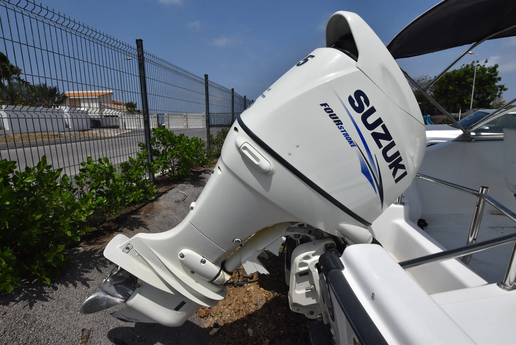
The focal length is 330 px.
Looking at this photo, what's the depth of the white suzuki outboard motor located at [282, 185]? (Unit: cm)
I'd say 134.9 cm.
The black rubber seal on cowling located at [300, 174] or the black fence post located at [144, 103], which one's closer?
Going with the black rubber seal on cowling.
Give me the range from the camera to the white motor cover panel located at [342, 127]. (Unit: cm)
Around 134.3 cm.
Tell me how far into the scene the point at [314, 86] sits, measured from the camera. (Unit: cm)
The camera is 135.0 cm from the point at [314, 86].
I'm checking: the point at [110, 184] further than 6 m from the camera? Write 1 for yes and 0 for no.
0
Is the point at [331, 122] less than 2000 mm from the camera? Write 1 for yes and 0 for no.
1
